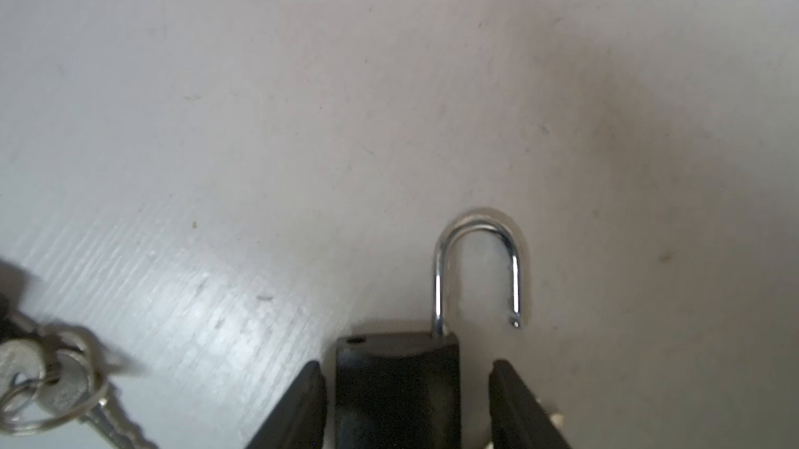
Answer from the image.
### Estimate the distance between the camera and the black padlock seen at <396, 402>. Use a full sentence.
From the viewpoint of this photo, the black padlock seen at <396, 402> is 88 mm away.

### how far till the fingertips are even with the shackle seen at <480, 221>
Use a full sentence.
Along the tool axis, the shackle seen at <480, 221> sits beyond the tool tip by 24 mm.

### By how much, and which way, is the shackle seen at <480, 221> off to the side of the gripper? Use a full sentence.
The left/right displacement of the shackle seen at <480, 221> relative to the tool tip is 22 mm right.

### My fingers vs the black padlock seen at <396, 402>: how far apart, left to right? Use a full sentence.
Compared with the fingertips, the black padlock seen at <396, 402> sits off to the side by 2 mm left.

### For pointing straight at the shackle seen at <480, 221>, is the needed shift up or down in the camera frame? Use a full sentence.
To aim directly at the shackle seen at <480, 221>, the end effector must shift, in its own camera frame, up.

